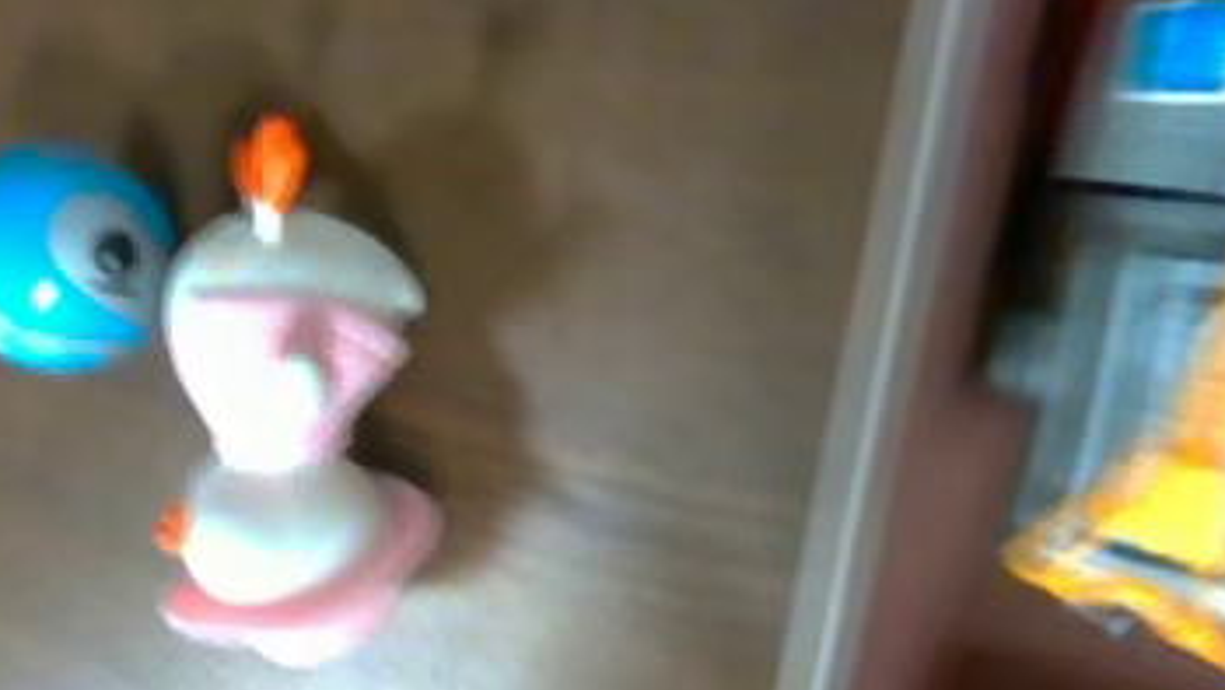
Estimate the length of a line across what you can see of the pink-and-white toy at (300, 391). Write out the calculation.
Actual size ≈ 13.2 cm
Endpoints: (296, 667), (305, 152)
Size in the image = sqrt((305 - 296)^2 + (667 - 152)^2) = 515 px
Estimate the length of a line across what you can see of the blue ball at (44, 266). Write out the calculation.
Actual size ≈ 5.9 cm
Endpoints: (22, 367), (72, 148)
Size in the image = sqrt((72 - 22)^2 + (367 - 148)^2) = 225 px
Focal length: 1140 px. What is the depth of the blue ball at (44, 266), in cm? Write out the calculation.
Distance from the camera = focal length * actual size / size in the image = 1140 * 5.9 / 225 = 29.9 cm
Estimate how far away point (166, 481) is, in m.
0.35
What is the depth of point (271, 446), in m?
0.26
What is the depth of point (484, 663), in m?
0.29
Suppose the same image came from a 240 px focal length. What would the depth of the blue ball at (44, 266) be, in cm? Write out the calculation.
Distance from the camera = focal length * actual size / size in the image = 240 * 5.9 / 225 = 6.3 cm
